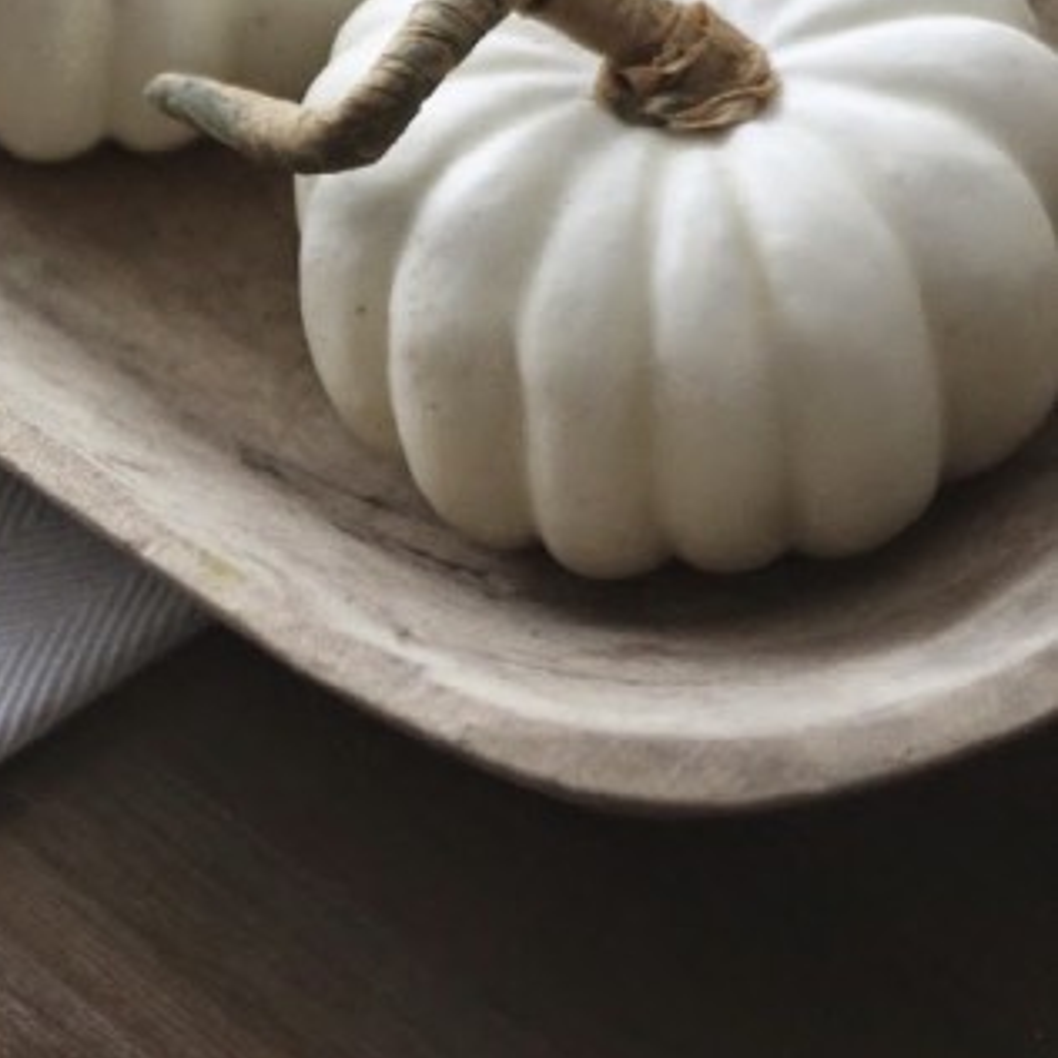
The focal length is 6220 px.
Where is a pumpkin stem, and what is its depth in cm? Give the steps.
Position in the image: (450, 31)
Endpoints: (155, 108), (751, 38)
Size in the image = √((751 − 155)² + (108 − 38)²) = 600 px
Actual size ≈ 6.7 cm
Depth = focal length × actual size / size in the image = 6220 × 6.7 / 600 = 69.5 cm
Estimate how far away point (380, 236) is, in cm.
71.9
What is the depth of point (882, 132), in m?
0.709
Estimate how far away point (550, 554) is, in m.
0.725
